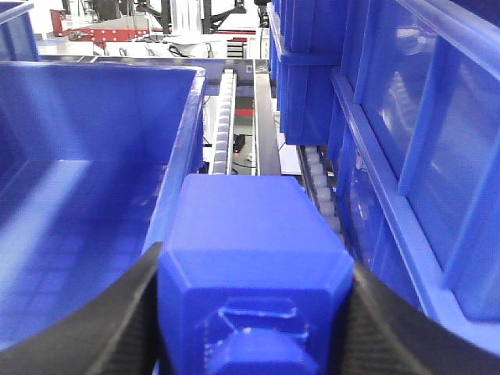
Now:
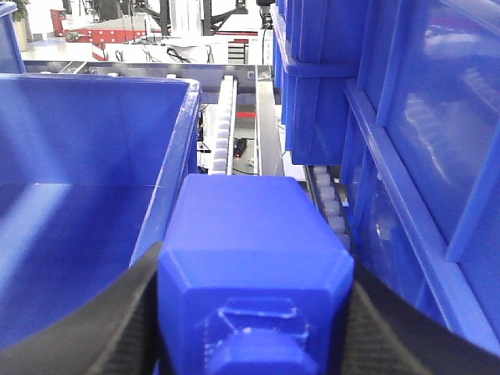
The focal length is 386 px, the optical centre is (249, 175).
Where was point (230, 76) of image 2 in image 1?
[230, 70]
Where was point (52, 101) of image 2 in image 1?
[76, 87]
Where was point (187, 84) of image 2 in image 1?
[195, 71]
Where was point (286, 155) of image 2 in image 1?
[281, 139]
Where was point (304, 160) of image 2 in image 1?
[296, 141]
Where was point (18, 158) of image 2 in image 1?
[44, 138]
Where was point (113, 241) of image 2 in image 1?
[130, 206]
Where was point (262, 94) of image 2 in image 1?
[260, 85]
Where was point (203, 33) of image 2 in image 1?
[203, 32]
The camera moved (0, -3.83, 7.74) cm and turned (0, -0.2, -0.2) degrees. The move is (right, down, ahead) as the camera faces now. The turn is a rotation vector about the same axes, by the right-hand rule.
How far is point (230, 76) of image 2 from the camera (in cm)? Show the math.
Same point in image 1: (230, 70)
Lens distortion: small
Without the rotation = (230, 70) rotated by (0, 0.2, 0.2) degrees = (232, 70)
Disparity in y = 70 − 76 = -6 px, too small to triangulate
Depth ≈ 99.2 cm
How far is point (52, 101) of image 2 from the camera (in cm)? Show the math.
Same point in image 1: (76, 87)
Lens distortion: small
Without the rotation = (76, 87) rotated by (0, 0.2, 0.2) degrees = (78, 87)
Disparity in x = 78 − 52 = 26 px
Pixels from centre = 78 − 249 = -171 px
Depth = (focal length × move right − pixels from centre × move ahead) ÷ disparity = (386 × 0 − (-171) × 7.74) ÷ 26 = (0 − (-1323.54)) ÷ 26 = 1323.54 ÷ 26 = 50.9 cm
